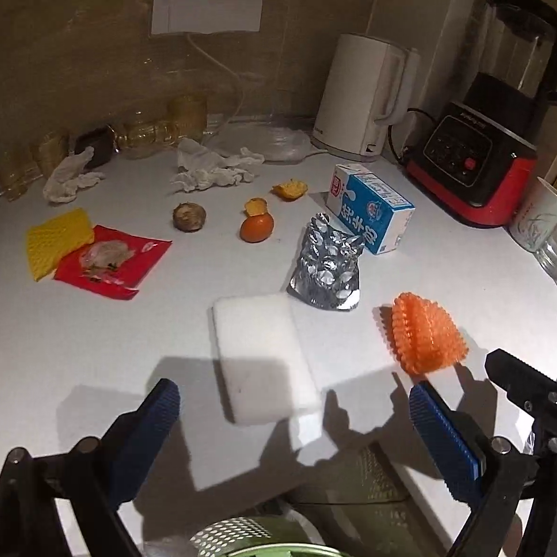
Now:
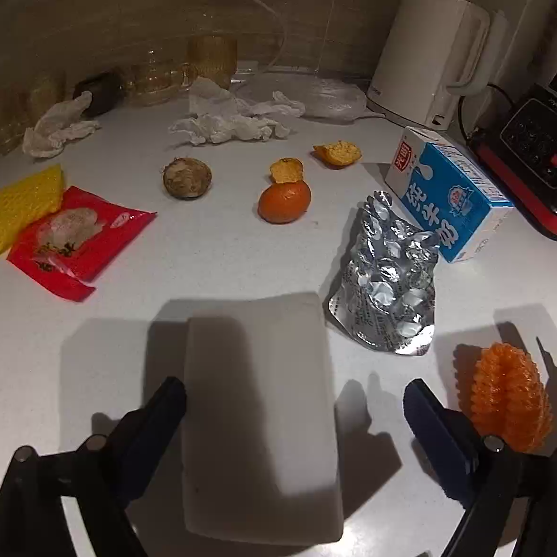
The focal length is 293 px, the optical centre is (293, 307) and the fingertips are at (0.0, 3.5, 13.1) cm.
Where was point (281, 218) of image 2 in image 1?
[256, 239]
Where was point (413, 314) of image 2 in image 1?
[345, 285]
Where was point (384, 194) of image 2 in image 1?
[323, 215]
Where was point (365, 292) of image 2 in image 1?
[313, 277]
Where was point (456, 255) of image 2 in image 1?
[378, 248]
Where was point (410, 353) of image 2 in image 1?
[346, 308]
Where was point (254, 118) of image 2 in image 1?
[228, 169]
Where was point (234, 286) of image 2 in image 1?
[233, 281]
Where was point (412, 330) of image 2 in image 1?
[345, 294]
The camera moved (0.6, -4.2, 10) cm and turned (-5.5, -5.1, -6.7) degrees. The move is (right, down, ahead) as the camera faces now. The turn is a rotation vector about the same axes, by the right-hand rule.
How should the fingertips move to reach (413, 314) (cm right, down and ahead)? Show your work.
Same point in image 1: (345, 285)
Lens distortion: small
With the camera's turn undone = (345, 285) rotated by (5.5, 5.1, 6.7) degrees = (377, 264)
Shift in y = 264 − 314 = -50 px
Pixels from centre = 264 − 307 = -43 px
Depth = (focal length × move down − pixels from centre × move ahead) ÷ shift = (293 × (-4.2) − (-43) × 10) ÷ (-50) = (-1230.6 − (-430)) ÷ (-50) = -800.6 ÷ (-50) = 16.0 cm
Right of the camera ≈ 7.0 cm
Down from the camera ≈ 0.4 cm
From the fingertips = (right, down, depth) − fingertips = (7.0, 0.4, 16.0) − (0.0, 3.5, 13.1) = (7.0, -3.1, 2.9) cm
Would the fingertips close on that exact spot? no
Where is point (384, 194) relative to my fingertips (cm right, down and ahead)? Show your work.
Same point in image 1: (323, 215)
Lens distortion: too large to triangulate
Estimated depth ≈ 20.5 cm
Right of the camera ≈ 7.0 cm
Down from the camera ≈ -8.6 cm
From the fingertips = (right, down, depth) − fingertips = (7.0, -8.6, 20.5) − (0.0, 3.5, 13.1) = (7.0, -12.1, 7.4) cm
Would the fingertips close on that exact spot? no
